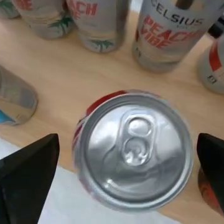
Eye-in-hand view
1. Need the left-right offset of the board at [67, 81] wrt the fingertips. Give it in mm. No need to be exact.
For the board at [67, 81]: 57 mm left.
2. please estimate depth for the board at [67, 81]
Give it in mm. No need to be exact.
I'd estimate 223 mm.
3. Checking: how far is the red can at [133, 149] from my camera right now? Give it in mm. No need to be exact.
Approximately 93 mm.
